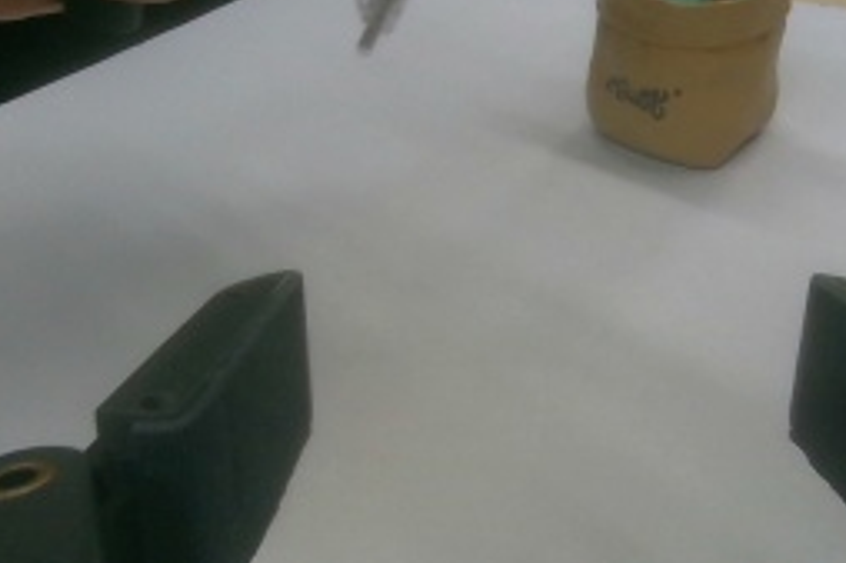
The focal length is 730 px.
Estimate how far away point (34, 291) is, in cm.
32.1
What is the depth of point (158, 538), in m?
0.066
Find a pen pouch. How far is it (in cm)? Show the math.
Position in the image: (684, 91)
Edges: (595, 48), (773, 69)
Size in the image = sqrt((773 - 595)^2 + (69 - 48)^2) = 179 px
Actual size ≈ 7.5 cm
Distance = focal length * actual size / size in the image = 730 * 7.5 / 179 = 30.6 cm
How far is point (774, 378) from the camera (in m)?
0.232
